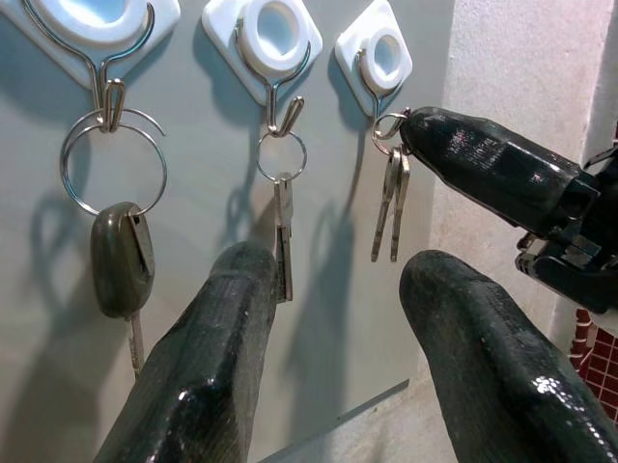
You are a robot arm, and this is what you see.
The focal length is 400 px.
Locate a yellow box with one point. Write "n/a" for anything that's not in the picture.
n/a
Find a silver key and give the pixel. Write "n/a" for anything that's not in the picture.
column 283, row 227
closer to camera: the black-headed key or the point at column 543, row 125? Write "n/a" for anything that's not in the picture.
the black-headed key
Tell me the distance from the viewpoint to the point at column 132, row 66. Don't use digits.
one hundred twenty-two millimetres
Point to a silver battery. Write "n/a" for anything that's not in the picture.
n/a
